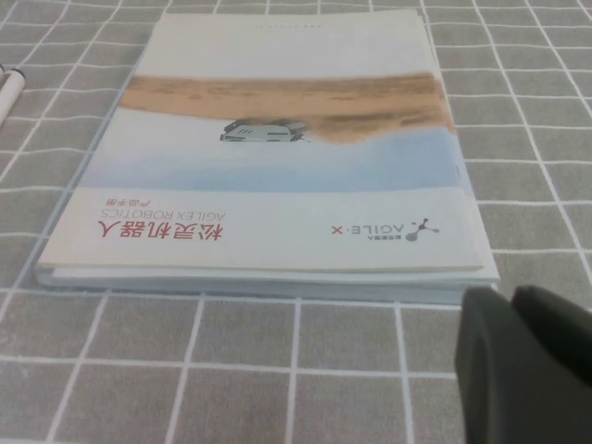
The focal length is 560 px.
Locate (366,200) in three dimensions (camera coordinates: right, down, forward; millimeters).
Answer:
(41, -15, 294)

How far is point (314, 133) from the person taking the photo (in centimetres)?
34.1

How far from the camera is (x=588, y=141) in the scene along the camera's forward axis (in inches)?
14.07

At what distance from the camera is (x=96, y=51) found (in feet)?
1.54

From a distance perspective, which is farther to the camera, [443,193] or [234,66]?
[234,66]

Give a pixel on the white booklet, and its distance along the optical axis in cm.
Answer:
(277,149), 33.1 cm

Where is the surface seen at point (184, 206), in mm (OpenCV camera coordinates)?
(-55, -11, 297)

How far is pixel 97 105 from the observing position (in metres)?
0.41

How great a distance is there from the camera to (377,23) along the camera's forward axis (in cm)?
44.5

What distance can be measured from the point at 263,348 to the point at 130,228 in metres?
0.09

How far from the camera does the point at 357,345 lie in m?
0.25

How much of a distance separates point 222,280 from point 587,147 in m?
0.25

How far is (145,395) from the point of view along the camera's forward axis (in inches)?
9.36

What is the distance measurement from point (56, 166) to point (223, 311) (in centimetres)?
16.5

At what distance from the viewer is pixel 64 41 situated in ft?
1.59

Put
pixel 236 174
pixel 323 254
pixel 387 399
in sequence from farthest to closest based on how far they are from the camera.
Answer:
pixel 236 174
pixel 323 254
pixel 387 399

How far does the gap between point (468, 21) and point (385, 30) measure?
0.10m
